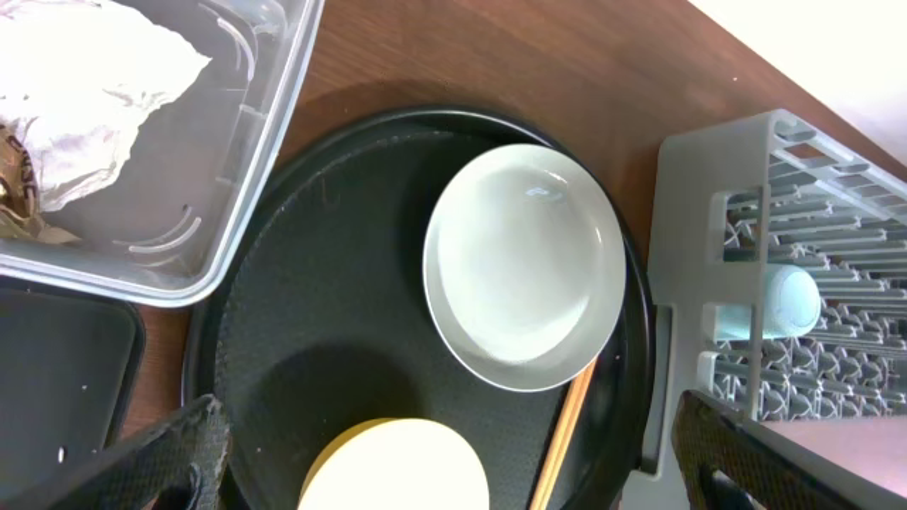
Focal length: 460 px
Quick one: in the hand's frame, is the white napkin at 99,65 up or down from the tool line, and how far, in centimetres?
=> 5.8 centimetres up
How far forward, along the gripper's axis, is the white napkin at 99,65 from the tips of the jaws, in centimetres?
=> about 17.0 centimetres
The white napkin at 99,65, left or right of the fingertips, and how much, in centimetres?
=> 17.4 centimetres to the left
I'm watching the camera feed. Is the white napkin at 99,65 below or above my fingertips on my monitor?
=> above
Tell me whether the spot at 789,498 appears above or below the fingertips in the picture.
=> below
